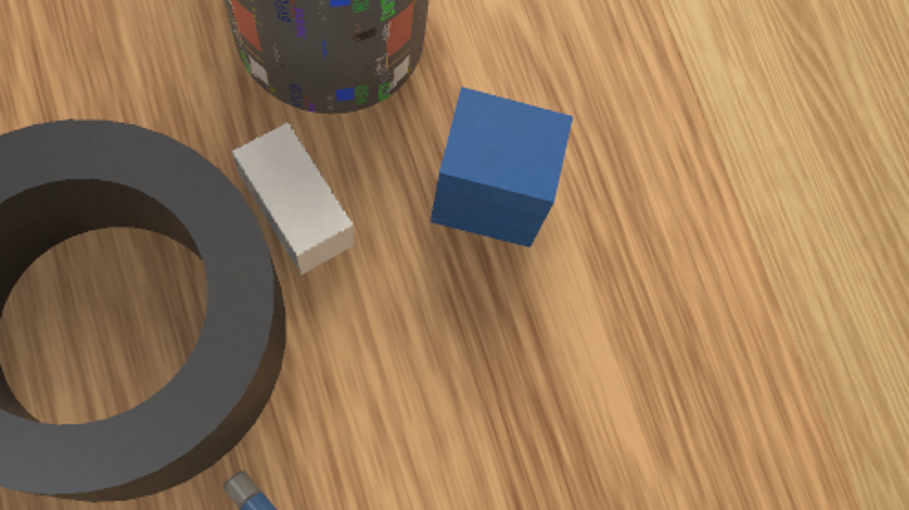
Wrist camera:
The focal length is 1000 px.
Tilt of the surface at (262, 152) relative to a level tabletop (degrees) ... 0 deg
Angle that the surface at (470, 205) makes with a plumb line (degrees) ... 0 deg
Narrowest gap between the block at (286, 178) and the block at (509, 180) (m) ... 0.029 m
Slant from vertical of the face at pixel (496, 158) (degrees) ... 90 deg
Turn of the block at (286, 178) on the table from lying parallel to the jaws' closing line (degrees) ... 57 deg
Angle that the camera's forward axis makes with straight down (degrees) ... 17 deg
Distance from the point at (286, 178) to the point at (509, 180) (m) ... 0.078 m
